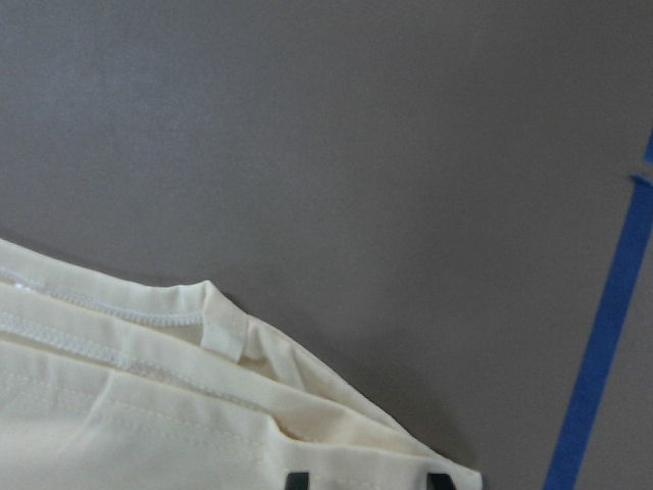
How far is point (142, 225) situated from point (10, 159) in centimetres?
7.3

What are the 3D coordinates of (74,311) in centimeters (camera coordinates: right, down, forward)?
(-10.6, 2.9, 19.8)

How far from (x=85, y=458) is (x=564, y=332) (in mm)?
195

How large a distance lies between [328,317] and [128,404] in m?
0.088

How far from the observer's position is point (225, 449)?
184mm

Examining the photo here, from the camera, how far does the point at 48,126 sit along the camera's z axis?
0.215 metres

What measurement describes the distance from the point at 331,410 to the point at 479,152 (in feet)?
0.386

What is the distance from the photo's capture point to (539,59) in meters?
0.193

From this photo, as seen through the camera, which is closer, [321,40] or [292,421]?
[292,421]

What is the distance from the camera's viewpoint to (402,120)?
7.73 inches

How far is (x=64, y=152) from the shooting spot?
8.38 inches

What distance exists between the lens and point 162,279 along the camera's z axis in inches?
7.87

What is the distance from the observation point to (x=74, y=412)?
0.192m

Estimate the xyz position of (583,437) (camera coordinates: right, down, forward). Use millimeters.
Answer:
(94, 72, 174)

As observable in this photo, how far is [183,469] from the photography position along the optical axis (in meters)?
0.186

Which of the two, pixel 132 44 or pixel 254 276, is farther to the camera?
pixel 132 44

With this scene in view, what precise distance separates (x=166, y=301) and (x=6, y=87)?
131 millimetres

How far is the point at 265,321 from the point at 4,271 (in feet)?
0.390

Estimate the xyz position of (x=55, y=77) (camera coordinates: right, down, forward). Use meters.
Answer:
(-0.126, -0.077, 0.218)

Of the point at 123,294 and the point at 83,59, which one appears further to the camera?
the point at 83,59

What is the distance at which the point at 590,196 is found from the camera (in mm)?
184
